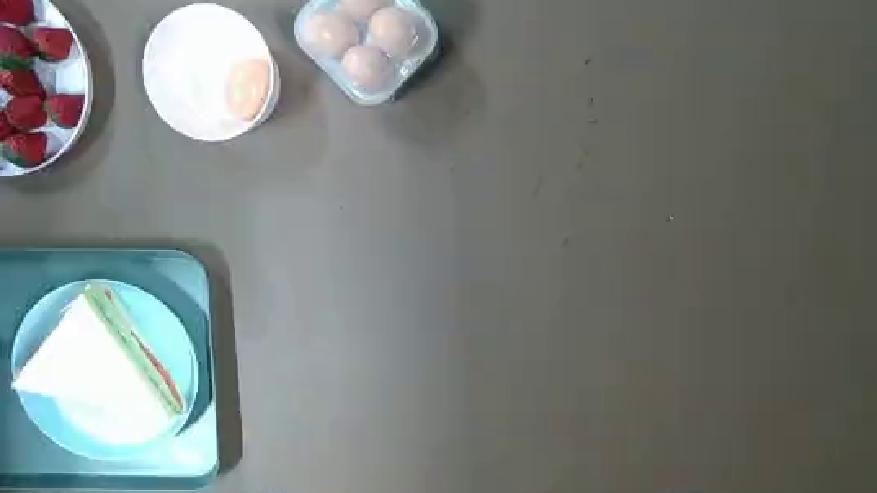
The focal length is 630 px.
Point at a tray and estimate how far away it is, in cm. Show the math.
Pixel: (180, 464)
Edge pixels: (109, 248), (109, 488)
Apparent span = 488 - 248 = 240 px
Actual span: about 25.2 cm
Depth = focal length * actual span / apparent span = 630 * 25.2 / 240 = 66.2 cm
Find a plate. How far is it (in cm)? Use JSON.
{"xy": [62, 420], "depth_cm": 63.3}
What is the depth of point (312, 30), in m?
0.54
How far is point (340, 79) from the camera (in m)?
0.56
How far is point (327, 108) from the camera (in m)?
0.61
